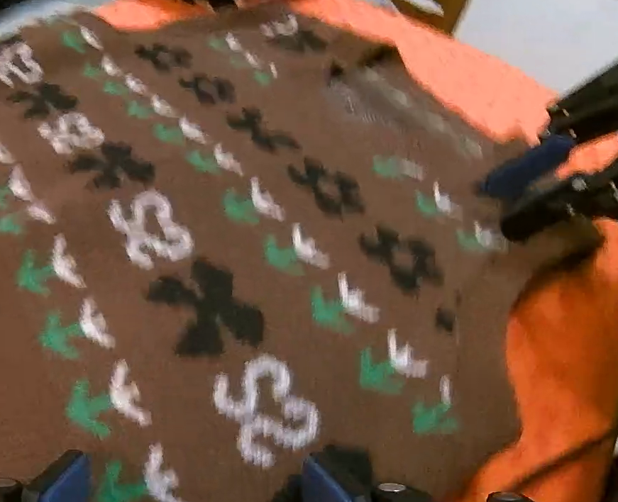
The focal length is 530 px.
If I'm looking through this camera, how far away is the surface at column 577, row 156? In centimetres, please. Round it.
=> It's 45 centimetres away.
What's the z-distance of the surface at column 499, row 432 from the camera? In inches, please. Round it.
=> 8 inches from the camera.
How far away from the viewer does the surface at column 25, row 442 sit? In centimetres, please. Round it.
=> About 15 centimetres from the camera.
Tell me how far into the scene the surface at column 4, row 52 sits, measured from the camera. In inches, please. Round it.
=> 12 inches.
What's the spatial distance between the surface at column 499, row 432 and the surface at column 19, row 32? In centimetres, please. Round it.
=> Close to 41 centimetres.
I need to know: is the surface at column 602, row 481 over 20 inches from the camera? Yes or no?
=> no
